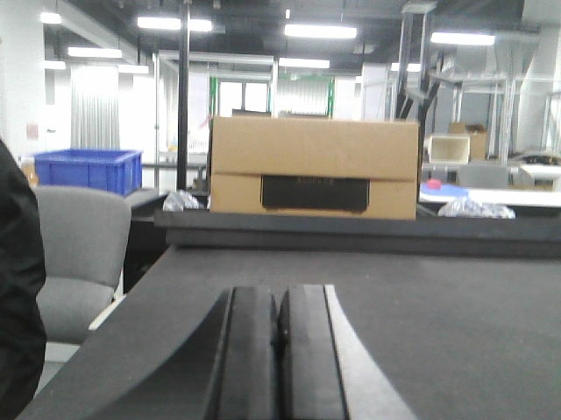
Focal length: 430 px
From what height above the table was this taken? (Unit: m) Approximately 0.259 metres
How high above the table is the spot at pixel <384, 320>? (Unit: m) Approximately 0.000 metres
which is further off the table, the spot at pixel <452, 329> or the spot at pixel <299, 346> The spot at pixel <299, 346>
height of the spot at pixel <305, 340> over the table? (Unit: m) Approximately 0.219 metres
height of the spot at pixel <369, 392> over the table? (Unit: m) Approximately 0.216 metres
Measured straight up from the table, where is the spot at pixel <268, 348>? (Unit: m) Approximately 0.218 metres
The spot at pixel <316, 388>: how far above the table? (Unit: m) Approximately 0.217 metres
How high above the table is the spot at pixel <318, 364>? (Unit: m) Approximately 0.218 metres
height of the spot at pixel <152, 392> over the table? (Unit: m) Approximately 0.217 metres
